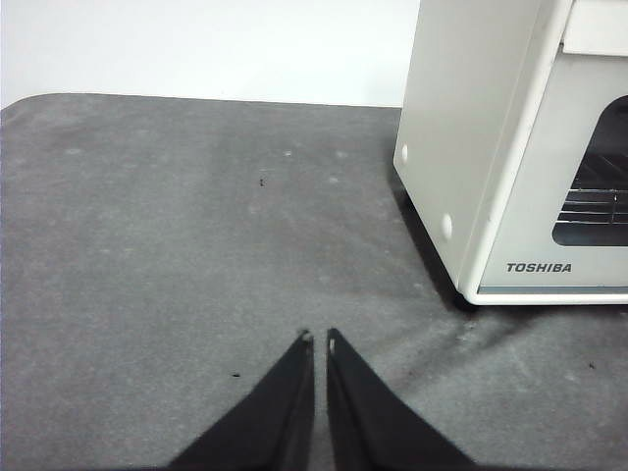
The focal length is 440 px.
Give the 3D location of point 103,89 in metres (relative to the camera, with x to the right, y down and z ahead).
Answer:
(-0.322, -0.216, 0.662)

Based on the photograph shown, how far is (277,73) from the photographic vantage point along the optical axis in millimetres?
670

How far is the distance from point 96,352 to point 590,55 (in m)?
0.299

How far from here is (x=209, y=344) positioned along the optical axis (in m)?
0.272

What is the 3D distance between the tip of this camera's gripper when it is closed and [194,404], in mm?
146

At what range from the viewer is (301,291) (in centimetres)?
31.9

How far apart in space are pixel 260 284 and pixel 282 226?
0.267 feet

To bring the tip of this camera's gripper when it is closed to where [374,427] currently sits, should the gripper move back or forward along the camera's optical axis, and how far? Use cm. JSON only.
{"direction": "back", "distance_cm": 4.9}

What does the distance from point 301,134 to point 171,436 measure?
0.428 m

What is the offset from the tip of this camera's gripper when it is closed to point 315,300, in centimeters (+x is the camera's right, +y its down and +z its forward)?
(-0.5, 1.6, 18.9)

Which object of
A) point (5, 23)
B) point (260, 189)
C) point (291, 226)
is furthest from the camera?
point (5, 23)

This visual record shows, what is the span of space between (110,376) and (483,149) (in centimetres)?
24.3

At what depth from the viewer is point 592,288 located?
0.935ft

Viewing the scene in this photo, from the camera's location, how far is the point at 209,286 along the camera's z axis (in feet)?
1.045

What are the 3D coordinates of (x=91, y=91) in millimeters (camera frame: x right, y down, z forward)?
(-339, -213, 661)

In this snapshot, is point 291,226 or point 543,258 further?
point 291,226

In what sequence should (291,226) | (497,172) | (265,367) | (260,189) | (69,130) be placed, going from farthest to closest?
1. (69,130)
2. (260,189)
3. (291,226)
4. (265,367)
5. (497,172)

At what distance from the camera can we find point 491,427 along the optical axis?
237mm

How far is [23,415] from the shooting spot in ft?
0.742

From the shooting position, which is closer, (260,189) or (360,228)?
(360,228)

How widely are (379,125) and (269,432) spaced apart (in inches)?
23.38

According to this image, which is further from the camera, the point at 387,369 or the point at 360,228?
the point at 360,228

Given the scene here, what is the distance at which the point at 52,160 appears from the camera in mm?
470

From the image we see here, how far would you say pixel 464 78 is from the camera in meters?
0.274

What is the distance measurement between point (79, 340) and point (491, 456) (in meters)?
0.239

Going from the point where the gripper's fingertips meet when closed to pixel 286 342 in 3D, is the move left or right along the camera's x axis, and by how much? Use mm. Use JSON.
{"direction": "left", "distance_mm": 23}

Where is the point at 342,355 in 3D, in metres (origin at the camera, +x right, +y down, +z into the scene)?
(0.005, 0.027, 0.102)
